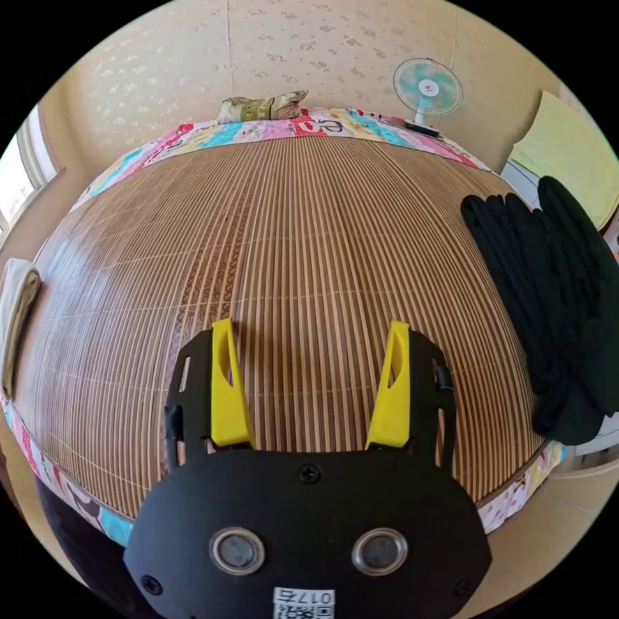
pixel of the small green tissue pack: Not in view
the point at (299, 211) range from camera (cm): 23
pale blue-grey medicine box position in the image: Not visible
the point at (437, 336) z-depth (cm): 15
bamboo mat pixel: (302, 246)
